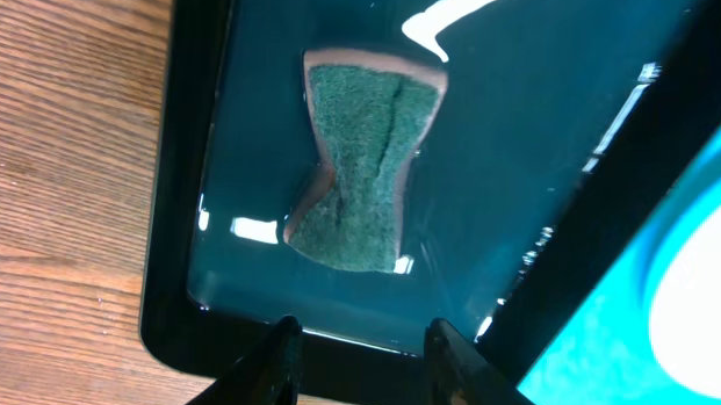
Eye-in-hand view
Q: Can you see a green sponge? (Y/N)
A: Y
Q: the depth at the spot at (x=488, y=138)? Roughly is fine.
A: 0.17 m
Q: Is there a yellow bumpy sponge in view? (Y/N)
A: N
